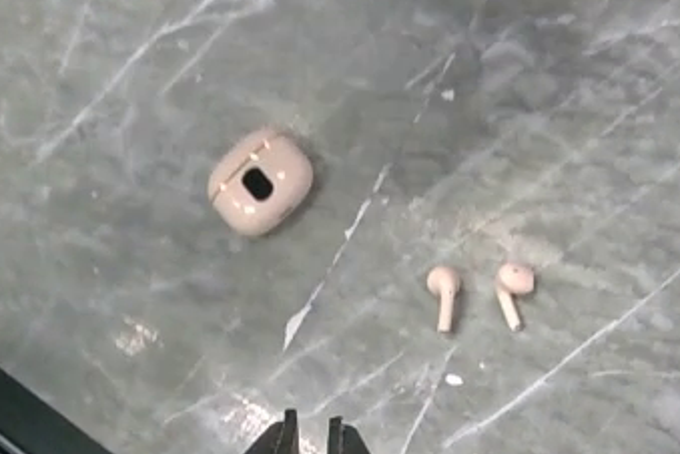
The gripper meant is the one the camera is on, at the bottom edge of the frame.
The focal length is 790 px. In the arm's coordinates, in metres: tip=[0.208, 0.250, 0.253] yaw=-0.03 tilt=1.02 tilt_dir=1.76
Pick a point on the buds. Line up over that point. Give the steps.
Buds: pixel (444, 292)
Spot straight below the gripper: (500, 432)
Gap right in the picture ≈ -0.023 m
Gap up in the picture ≈ 0.066 m
Picture right, in the arm's axes = (cos(yaw), sin(yaw)) = (cos(-0.03), sin(-0.03)) = (1.000, -0.030)
Picture up, in the arm's axes = (-sin(yaw), cos(yaw)) = (0.030, 1.000)
Move = gap right × picture right + gap up × picture up = -0.023 × (1.000, -0.030) + 0.066 × (0.030, 1.000) = (-0.021, 0.067) m
Goal = tip + move = (0.208, 0.250) + (-0.021, 0.067) = (0.187, 0.317) m
Distance to move = √((-0.021)² + 0.067²) = 0.070 m
Lined up before moving (within 0.02 m)? 0.070 ≥ 0.02, so no
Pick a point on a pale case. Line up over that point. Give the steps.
Pale case: pixel (261, 185)
Spot straight below the gripper: (500, 432)
Gap right in the picture ≈ -0.113 m
Gap up in the picture ≈ 0.123 m
Picture right, in the arm's axes = (cos(yaw), sin(yaw)) = (cos(-0.03), sin(-0.03)) = (1.000, -0.030)
Picture up, in the arm's axes = (-sin(yaw), cos(yaw)) = (0.030, 1.000)
Move = gap right × picture right + gap up × picture up = -0.113 × (1.000, -0.030) + 0.123 × (0.030, 1.000) = (-0.109, 0.126) m
Goal = tip + move = (0.208, 0.250) + (-0.109, 0.126) = (0.099, 0.376) m
Distance to move = √((-0.109)² + 0.126²) = 0.167 m
Lined up before moving (within 0.02 m)? 0.167 ≥ 0.02, so no
